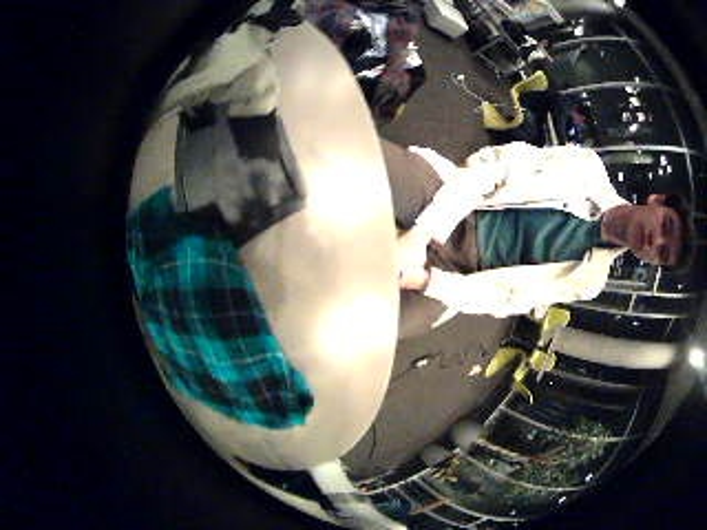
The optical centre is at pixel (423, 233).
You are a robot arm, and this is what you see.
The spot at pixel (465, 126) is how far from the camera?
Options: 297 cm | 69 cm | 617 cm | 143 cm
143 cm
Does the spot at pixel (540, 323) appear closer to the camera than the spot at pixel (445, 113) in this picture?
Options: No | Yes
No
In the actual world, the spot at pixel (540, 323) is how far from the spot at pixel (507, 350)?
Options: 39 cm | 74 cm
74 cm
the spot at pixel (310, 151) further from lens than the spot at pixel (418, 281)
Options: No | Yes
No
